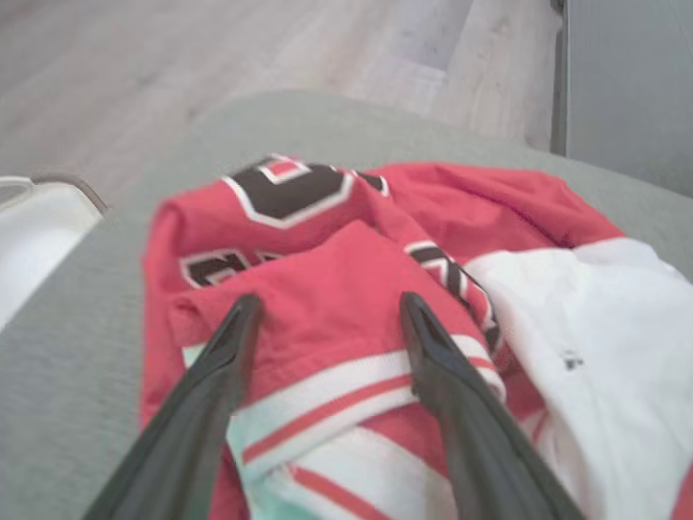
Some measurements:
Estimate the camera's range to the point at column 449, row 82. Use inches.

Maybe 37.6 in.

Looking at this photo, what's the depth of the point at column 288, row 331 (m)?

It's roughly 0.097 m from the lens.

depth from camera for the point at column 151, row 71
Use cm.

The depth is 85.1 cm.

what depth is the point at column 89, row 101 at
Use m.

Roughly 0.773 m from the viewpoint.

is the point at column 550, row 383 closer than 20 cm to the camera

Yes.

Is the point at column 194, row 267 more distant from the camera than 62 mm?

Yes.

